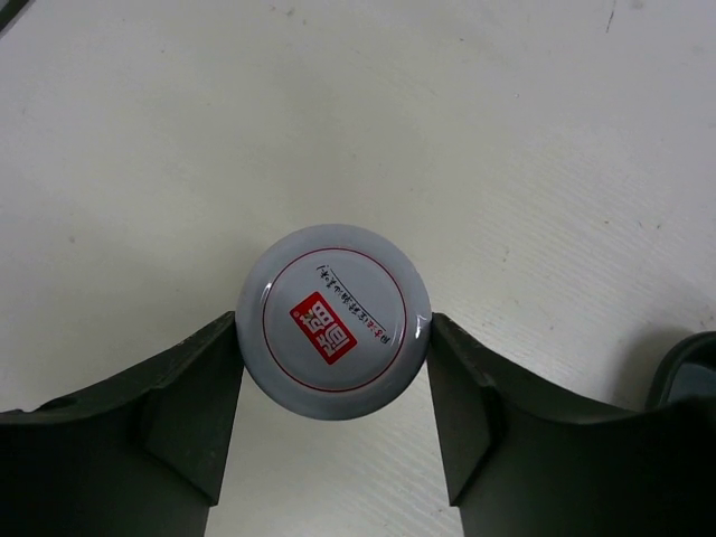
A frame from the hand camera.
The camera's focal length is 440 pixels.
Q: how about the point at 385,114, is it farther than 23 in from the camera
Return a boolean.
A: false
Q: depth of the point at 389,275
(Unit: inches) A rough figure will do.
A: That's 5 in.
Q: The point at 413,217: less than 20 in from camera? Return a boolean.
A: true
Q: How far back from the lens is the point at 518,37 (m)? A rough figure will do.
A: The depth is 0.26 m.
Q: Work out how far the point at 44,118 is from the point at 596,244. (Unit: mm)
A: Looks like 313 mm.
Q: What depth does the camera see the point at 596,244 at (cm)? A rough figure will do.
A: It's about 24 cm away.
